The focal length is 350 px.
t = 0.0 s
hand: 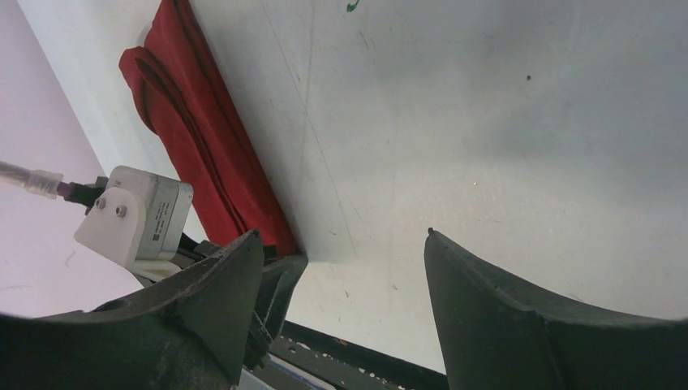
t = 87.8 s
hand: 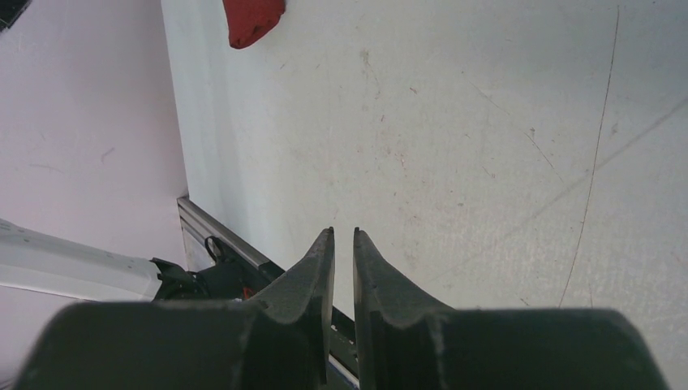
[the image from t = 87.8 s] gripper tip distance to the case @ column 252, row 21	30.3 centimeters.
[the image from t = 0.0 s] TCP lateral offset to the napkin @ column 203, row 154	Left by 14.3 centimeters.
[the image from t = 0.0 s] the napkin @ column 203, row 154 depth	35.2 centimeters.
